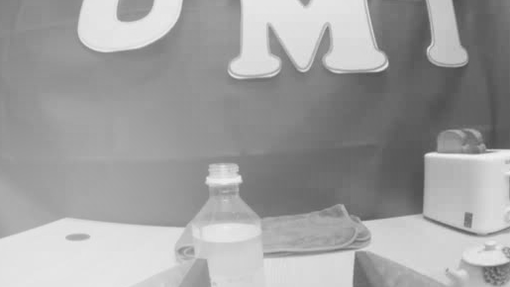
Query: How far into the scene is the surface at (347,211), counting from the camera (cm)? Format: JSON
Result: {"value_cm": 69.8}
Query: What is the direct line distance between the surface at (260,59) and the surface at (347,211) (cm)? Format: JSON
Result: {"value_cm": 44.6}
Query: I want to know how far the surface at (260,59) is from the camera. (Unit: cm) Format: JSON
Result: {"value_cm": 69.6}
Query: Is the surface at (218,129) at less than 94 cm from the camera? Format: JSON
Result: {"value": true}
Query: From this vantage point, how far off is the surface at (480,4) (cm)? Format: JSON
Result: {"value_cm": 66.9}
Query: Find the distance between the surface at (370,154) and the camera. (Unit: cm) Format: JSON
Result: {"value_cm": 69.2}
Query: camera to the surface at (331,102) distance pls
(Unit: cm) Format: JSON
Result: {"value_cm": 69.1}
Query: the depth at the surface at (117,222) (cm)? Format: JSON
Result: {"value_cm": 73.1}
